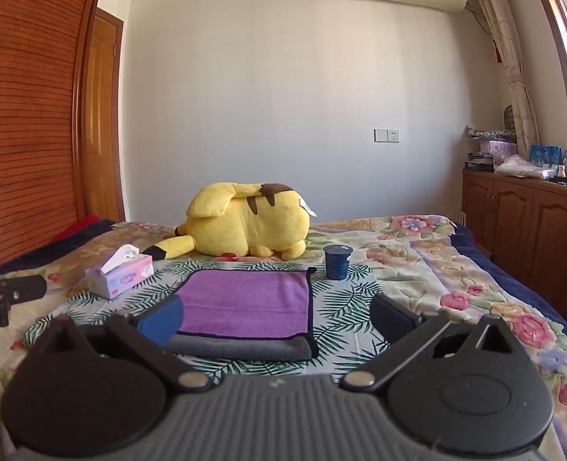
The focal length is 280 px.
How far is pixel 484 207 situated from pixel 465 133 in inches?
21.47

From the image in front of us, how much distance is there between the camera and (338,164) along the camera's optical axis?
1.695 m

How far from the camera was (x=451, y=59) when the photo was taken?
1411 mm

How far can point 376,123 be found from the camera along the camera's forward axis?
1.603 m

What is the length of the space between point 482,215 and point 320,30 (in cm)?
152.9

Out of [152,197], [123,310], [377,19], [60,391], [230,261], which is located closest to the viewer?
[60,391]

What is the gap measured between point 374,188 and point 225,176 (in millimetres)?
951

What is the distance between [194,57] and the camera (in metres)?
1.588

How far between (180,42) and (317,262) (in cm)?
180.6

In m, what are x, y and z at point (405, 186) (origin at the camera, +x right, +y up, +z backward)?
(0.783, 0.280, -1.679)

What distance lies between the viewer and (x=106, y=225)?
0.976 meters

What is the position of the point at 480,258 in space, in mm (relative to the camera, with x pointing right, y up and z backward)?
(603, -85, -707)

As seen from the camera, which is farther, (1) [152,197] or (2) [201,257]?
(1) [152,197]

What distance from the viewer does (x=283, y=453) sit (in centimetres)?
3.6

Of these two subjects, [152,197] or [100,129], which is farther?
[152,197]

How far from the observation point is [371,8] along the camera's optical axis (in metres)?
1.389

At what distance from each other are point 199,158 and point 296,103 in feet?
2.371

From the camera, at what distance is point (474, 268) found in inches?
24.76

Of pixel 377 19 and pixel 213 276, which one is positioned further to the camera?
pixel 377 19

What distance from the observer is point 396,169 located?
5.449ft

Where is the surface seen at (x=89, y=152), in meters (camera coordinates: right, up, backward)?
(-1.237, 0.497, -1.452)

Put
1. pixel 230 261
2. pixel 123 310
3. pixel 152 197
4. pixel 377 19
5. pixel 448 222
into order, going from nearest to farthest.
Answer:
pixel 123 310 → pixel 230 261 → pixel 448 222 → pixel 377 19 → pixel 152 197

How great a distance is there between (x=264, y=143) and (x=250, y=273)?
124.7 cm
